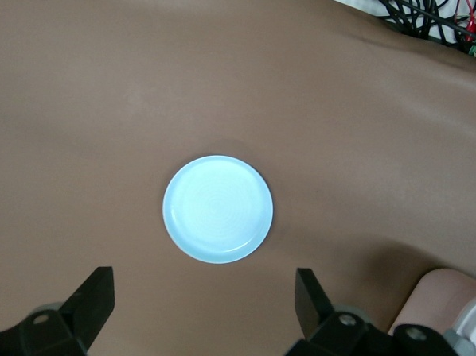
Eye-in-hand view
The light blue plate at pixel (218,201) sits 36.8 centimeters from the gripper's fingertips.
